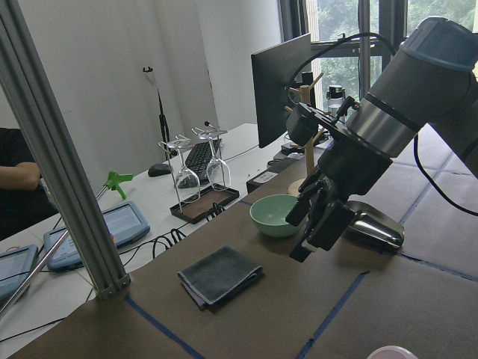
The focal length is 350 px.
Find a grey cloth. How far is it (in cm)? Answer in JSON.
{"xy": [221, 274], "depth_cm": 69.6}
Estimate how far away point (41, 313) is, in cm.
83.1
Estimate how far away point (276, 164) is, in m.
1.241
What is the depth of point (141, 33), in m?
2.691
